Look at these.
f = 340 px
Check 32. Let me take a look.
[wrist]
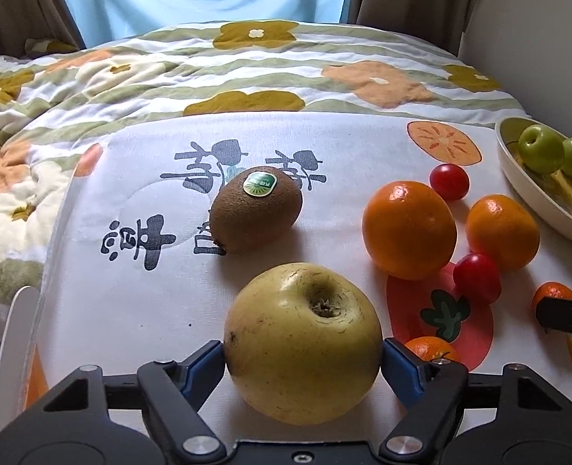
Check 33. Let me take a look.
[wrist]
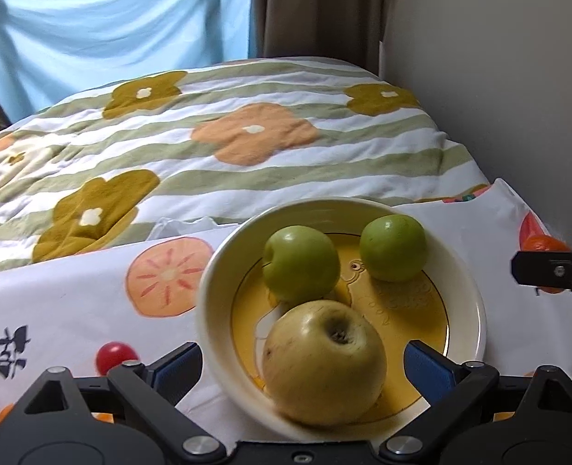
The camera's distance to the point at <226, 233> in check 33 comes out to 32 centimeters.
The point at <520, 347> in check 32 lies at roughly 18 centimeters from the camera.
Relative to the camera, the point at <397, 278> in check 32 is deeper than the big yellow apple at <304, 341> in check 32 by 10 centimeters.
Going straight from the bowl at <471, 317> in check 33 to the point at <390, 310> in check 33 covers 6 centimeters.
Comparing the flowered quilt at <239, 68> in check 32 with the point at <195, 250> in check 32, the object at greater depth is the flowered quilt at <239, 68> in check 32.
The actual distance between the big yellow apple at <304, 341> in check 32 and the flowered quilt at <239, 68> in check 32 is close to 88 centimeters.
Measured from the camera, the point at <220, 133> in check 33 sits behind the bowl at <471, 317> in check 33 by 57 centimeters.
